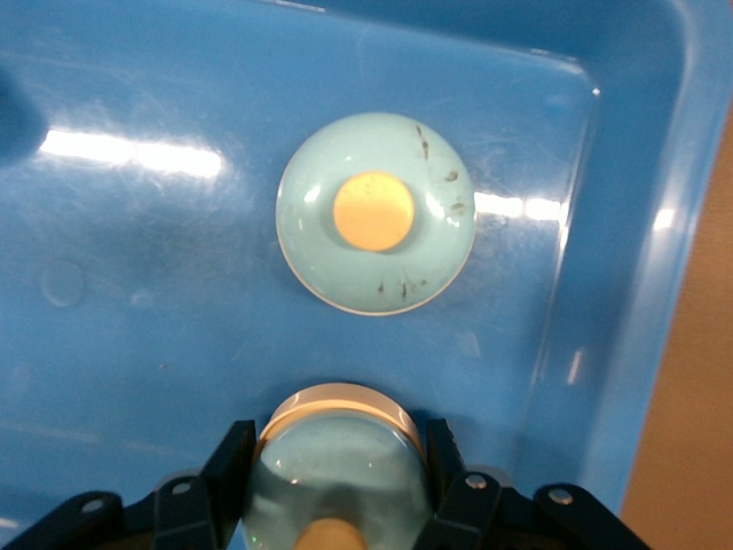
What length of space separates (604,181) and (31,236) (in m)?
0.197

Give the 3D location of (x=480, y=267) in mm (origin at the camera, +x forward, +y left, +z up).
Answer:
(154, -39, 3)

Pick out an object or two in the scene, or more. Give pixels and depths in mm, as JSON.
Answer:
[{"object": "pale blue bell", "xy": [337, 470], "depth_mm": 126}, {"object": "tray", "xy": [641, 229], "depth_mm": 125}]

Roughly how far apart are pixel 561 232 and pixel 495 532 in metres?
0.097

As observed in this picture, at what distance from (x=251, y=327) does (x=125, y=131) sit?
3.18 inches

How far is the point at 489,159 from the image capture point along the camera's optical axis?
15.0 cm

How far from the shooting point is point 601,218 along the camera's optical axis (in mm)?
138

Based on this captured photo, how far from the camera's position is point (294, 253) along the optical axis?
0.411 feet

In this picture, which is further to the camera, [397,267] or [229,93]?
[229,93]

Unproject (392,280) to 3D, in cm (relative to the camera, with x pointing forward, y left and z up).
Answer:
(12.0, -0.6, -0.1)

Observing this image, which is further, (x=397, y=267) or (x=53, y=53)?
(x=53, y=53)

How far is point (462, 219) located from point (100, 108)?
0.130m

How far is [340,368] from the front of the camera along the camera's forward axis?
15.9 cm

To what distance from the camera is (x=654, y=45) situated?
4.89 inches

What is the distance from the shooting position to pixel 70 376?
0.162m

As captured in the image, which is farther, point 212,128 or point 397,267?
point 212,128

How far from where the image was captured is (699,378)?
158mm

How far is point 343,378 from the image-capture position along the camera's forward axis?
0.159 m
